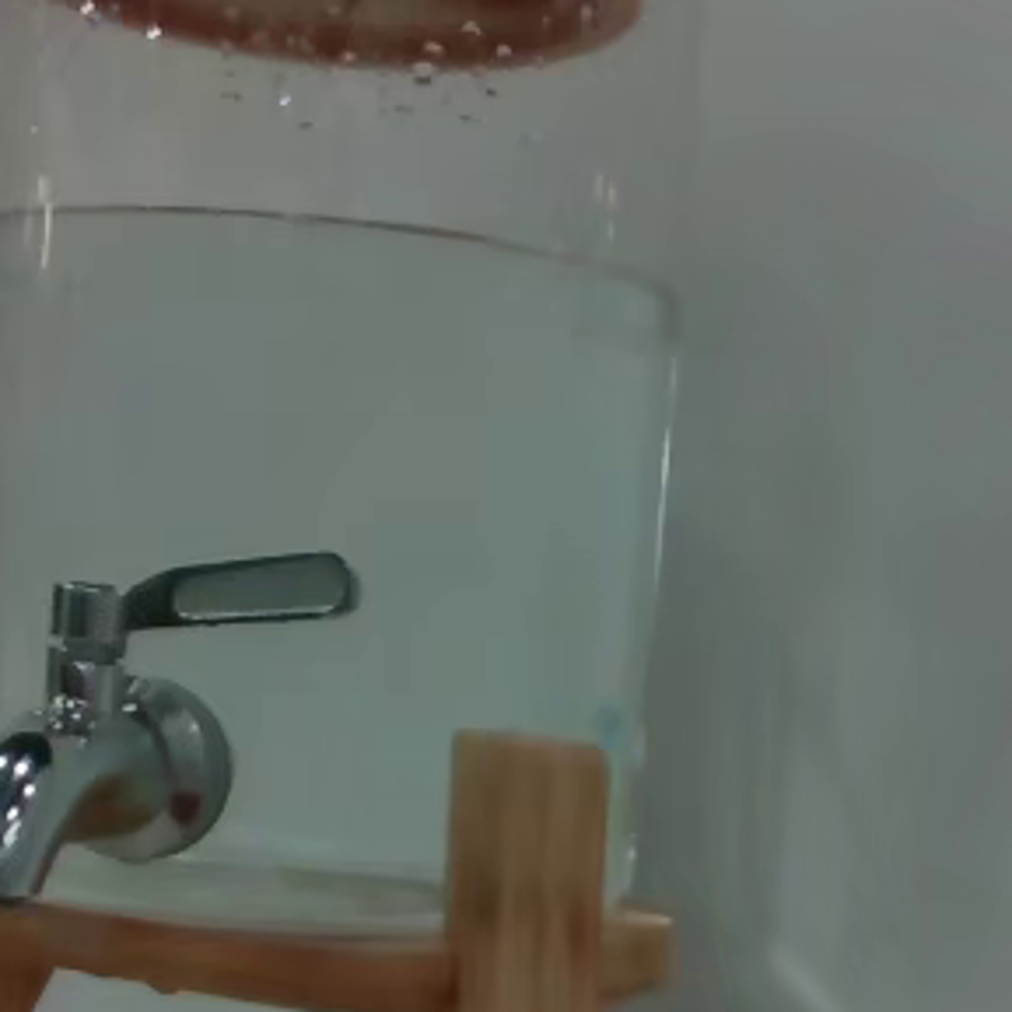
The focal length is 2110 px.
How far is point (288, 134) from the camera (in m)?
0.38
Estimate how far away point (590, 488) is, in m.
0.41
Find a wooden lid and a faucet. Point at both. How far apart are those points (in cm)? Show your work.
Wooden lid: at (383, 33), depth: about 38.0 cm
Faucet: at (124, 768), depth: about 37.1 cm
Gap in the image plane: about 13.9 cm
Depth gap = 38.0 - 37.1 = 0.9 cm
Total distance = sqrt(gap in the image plane^2 + depth gap^2) = sqrt(13.9^2 + 0.9^2) = 13.9 cm
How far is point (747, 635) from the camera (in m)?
0.54
